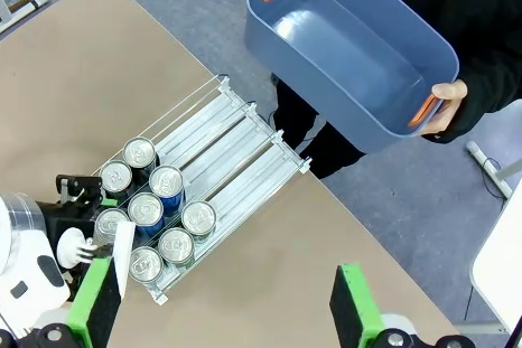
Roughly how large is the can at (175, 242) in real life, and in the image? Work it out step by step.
Physical size ≈ 5.2 cm
Opposite edges: (175, 228), (175, 264)
Size in the image = 264 - 228 = 36 px
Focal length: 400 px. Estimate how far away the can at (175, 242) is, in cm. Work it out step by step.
Depth = focal length · physical size / size in the image = 400 · 5.2 / 36 = 57.8 cm
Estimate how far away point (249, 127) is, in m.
0.785
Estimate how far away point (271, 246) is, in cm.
71.5
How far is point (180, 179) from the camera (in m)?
0.599
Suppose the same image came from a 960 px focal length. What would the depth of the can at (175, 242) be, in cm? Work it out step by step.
Depth = focal length · physical size / size in the image = 960 · 5.2 / 36 = 138.7 cm
